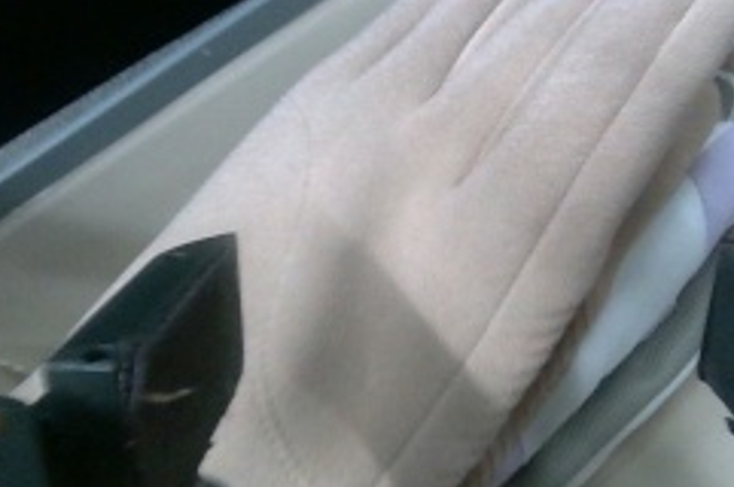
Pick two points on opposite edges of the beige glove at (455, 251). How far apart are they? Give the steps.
True span ≈ 7.6 cm
Edge pixels: (275, 112), (561, 334)
Span in pixels = √((561 - 275)² + (334 - 112)²) = 362 px
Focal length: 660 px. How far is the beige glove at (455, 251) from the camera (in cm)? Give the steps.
Depth = focal length · true span / span in pixels = 660 · 7.6 / 362 = 13.9 cm
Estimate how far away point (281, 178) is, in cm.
13.7
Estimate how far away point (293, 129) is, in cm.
14.2
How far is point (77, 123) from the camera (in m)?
0.197
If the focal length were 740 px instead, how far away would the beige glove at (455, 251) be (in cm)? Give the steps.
Depth = focal length · true span / span in pixels = 740 · 7.6 / 362 = 15.5 cm
